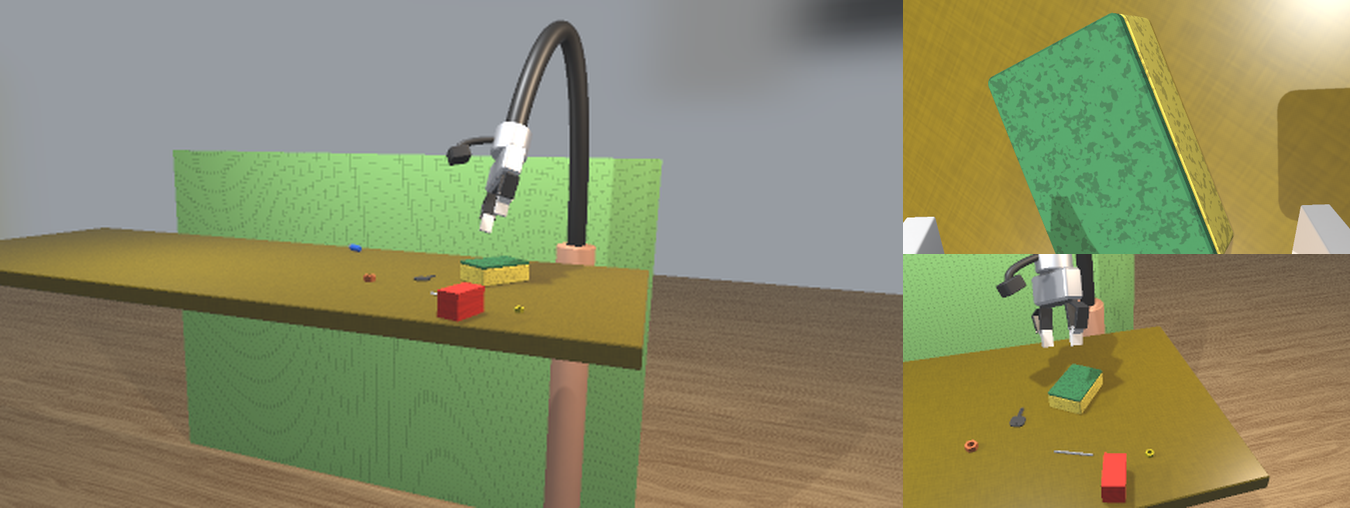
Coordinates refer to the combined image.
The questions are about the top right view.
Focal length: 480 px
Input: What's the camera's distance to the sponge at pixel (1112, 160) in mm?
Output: 194 mm.
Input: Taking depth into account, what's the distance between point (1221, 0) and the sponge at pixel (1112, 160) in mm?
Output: 80 mm.
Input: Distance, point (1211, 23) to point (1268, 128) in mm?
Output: 50 mm.
